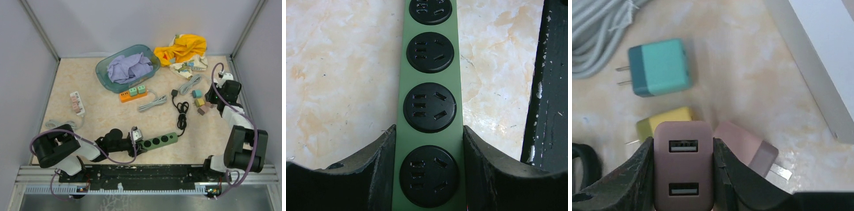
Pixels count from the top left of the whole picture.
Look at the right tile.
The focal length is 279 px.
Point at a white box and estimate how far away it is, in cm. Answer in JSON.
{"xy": [824, 31], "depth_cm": 18.0}
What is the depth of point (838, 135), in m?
0.21
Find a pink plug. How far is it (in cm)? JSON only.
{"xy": [747, 149], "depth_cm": 20.4}
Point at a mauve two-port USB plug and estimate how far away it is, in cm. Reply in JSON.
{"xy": [683, 166], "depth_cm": 11.8}
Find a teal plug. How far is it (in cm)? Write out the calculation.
Position in the image: (661, 66)
Endpoints: (631, 74), (687, 63)
Span in the image = sqrt((687 - 631)^2 + (74 - 63)^2) = 57 px
Physical span ≈ 4.7 cm
Distance from the camera = focal length * physical span / span in the image = 279 * 4.7 / 57 = 23.0 cm
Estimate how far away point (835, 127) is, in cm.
20.5
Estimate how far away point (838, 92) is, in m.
0.18
